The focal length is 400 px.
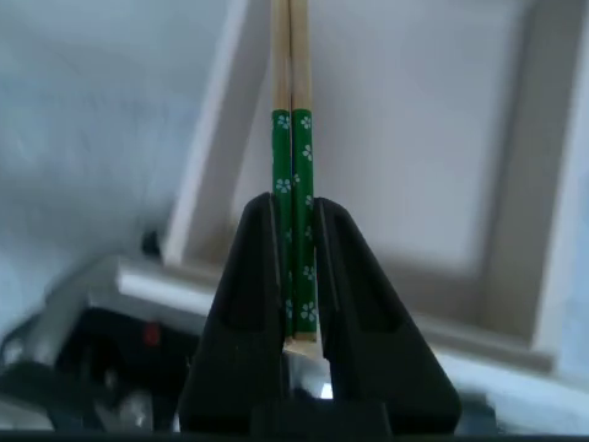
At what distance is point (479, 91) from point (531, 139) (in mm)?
95

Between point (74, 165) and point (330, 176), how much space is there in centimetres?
72.8

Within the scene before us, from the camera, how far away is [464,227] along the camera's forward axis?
49.3 centimetres

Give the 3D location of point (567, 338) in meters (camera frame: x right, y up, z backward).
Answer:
(0.520, -0.224, -0.802)

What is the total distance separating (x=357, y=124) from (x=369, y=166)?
2.18 inches

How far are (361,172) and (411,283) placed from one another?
0.484ft

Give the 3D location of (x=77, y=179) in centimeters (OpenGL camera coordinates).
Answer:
(-52.7, 10.0, -93.9)

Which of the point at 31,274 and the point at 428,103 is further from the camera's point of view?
the point at 31,274

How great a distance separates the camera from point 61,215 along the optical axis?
3.102ft

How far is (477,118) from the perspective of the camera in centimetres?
49.6

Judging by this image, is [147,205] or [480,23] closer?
[480,23]

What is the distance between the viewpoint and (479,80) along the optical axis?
1.622 ft

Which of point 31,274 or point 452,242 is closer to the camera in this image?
point 452,242

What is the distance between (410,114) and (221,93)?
0.763 feet

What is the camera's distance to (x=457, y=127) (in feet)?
1.638

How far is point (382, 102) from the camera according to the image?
0.510 m

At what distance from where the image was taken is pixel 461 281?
1.608ft

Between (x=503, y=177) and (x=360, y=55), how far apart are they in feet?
0.743

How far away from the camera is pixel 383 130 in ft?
1.668

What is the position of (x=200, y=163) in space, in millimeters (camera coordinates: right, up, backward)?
(-104, 63, -437)

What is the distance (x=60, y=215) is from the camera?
0.946 m
